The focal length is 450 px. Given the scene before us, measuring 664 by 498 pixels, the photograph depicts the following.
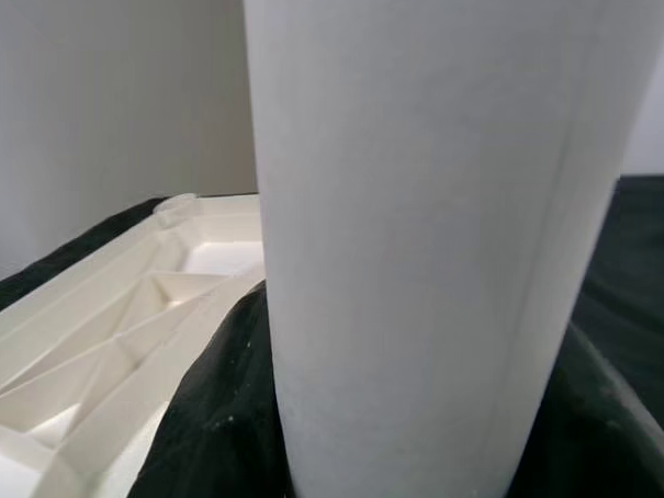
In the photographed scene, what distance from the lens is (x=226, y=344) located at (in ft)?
0.218

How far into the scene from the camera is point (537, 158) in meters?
0.048

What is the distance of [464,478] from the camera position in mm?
56

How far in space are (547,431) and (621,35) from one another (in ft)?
0.154

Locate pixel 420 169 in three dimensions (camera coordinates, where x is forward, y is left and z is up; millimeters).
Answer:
(47, -9, 9)

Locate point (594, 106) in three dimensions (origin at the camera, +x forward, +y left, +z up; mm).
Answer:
(47, -28, 15)

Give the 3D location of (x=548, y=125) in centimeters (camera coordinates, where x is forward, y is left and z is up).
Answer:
(4.6, -2.3, 1.3)

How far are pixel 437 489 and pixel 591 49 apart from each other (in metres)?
0.054

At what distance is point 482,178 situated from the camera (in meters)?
0.048

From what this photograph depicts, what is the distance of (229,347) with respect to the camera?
66mm

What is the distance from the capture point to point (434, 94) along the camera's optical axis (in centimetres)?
4.4

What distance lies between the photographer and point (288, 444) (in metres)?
0.062

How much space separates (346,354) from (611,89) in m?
0.041

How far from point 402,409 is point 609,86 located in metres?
0.043

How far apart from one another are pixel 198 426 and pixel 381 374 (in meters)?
0.024

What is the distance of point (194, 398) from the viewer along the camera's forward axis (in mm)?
60

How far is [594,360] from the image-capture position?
6.1cm
